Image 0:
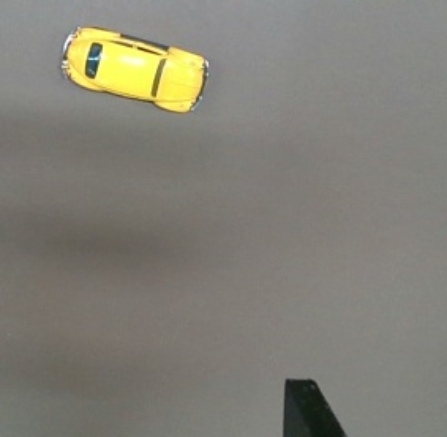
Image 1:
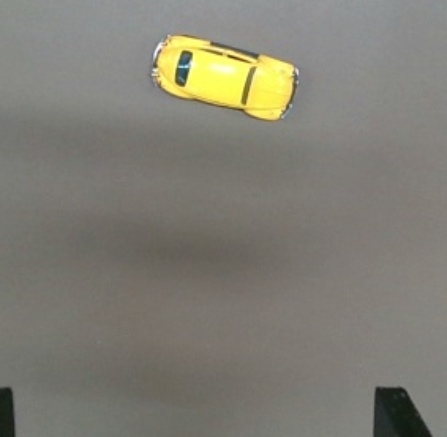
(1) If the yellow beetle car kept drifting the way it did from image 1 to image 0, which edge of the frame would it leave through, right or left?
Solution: left
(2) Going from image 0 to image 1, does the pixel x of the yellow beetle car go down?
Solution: no
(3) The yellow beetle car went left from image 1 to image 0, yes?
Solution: yes
